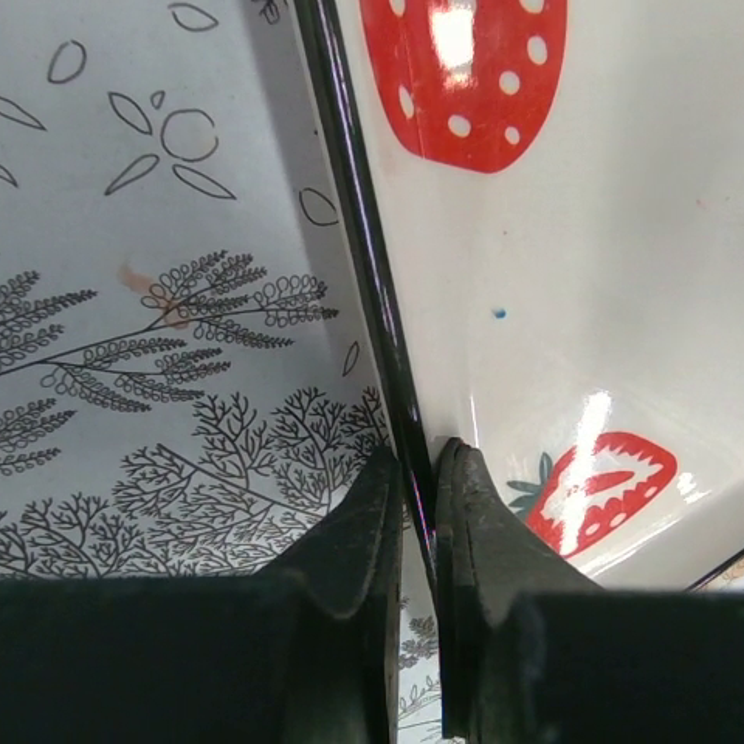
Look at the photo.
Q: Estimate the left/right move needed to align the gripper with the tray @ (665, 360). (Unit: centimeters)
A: right 6.5 centimeters
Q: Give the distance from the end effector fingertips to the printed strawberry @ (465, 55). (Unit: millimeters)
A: 83 millimeters
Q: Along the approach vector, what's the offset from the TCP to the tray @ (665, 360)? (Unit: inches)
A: 1.6 inches
